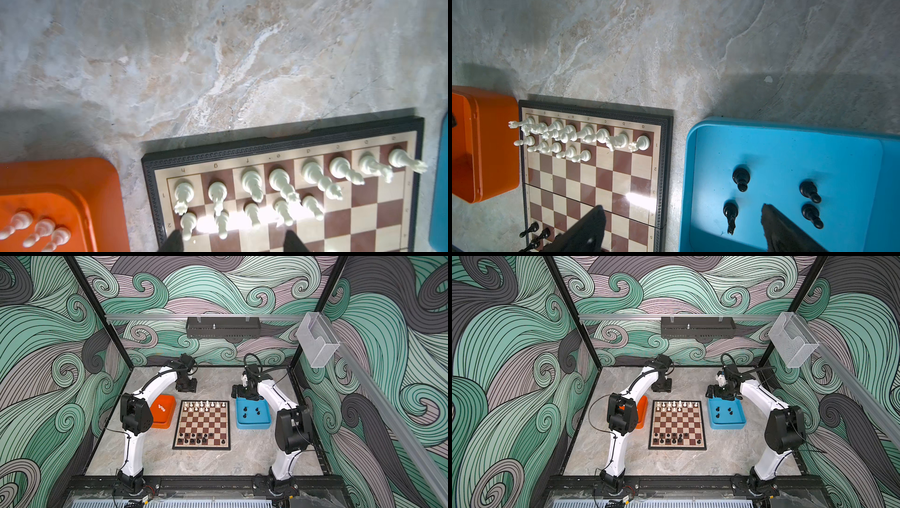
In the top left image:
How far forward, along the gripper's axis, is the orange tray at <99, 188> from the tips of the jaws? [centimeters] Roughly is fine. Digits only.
7
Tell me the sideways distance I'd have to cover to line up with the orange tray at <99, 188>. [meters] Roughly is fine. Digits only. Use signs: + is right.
-0.11
